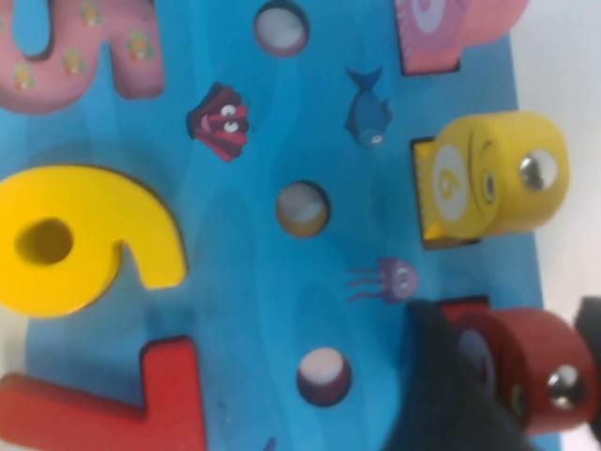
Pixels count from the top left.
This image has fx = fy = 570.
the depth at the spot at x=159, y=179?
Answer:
11.2 cm, roughly.
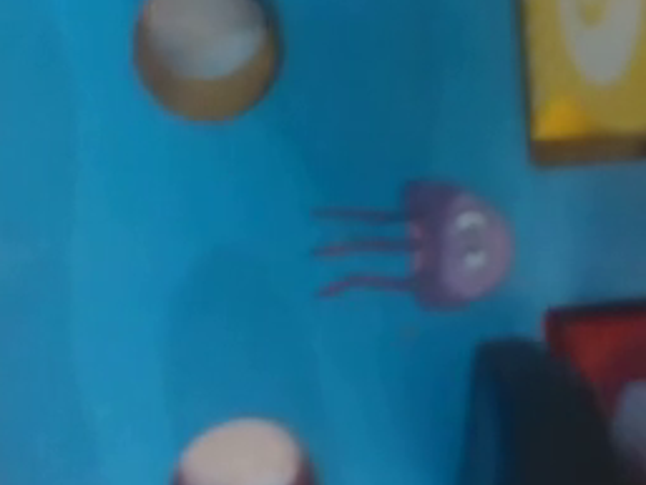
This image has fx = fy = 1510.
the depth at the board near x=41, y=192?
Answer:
13.4 cm, roughly.
